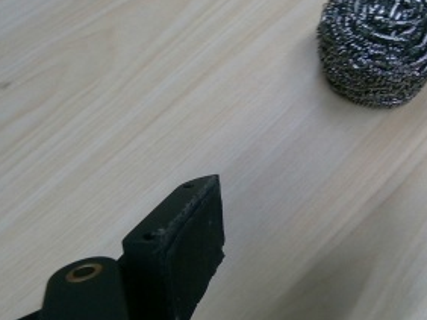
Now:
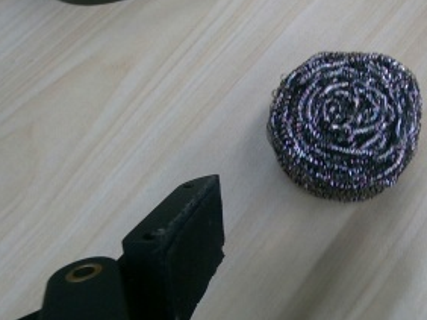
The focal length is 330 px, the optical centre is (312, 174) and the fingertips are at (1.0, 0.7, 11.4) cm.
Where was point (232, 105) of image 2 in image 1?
[284, 26]
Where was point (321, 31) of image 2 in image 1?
out of view
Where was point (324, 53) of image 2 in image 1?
out of view
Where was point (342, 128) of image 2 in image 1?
[384, 20]
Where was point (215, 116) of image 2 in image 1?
[269, 33]
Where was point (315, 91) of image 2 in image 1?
out of view
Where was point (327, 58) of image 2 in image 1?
out of view
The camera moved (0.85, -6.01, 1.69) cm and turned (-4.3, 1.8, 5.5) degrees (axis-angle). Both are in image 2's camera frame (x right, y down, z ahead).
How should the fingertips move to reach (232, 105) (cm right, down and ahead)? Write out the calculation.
Same point in image 1: (284, 26)
Lens distortion: small
Without the rotation = (284, 26) rotated by (4.3, -1.8, -5.5) degrees = (256, -1)
Parallax in y = -1 - 105 = -106 px
Pixels from centre = -1 - 174 = -175 px
Depth = (focal length * move down - pixels from centre * move ahead) / parallax = (330 * (-6.01) - (-175) * 1.69) / (-106) = (-1983.3 - (-295.75)) / (-106) = -1687.55 / (-106) = 15.9 cm
Right of the camera = (x - centre x) * depth / focal length = (232 - 312) * 15.9 / 330 = -3.9 cm
Down from the camera = (y - centre y) * depth / focal length = (105 - 174) * 15.9 / 330 = -3.3 cm
Offset = (right, down, depth) - fingertips = (-3.9, -3.3, 15.9) - (1.0, 0.7, 11.4) = (-4.9, -4.0, 4.5) cm
Would the fingertips close on that exact spot? no
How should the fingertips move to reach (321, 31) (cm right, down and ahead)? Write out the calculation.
Same point in image 1: out of view, so can't triangulate
Estimated depth: about 17.1 cm
Right of the camera = (x - centre x) * depth / focal length = (321 - 312) * 17.1 / 330 = 0.5 cm
Down from the camera = (y - centre y) * depth / focal length = (31 - 174) * 17.1 / 330 = -7.4 cm
Offset = (right, down, depth) - fingertips = (0.5, -7.4, 17.1) - (1.0, 0.7, 11.4) = (-0.5, -8.1, 5.7) cm
Would the fingertips close on that exact spot? no
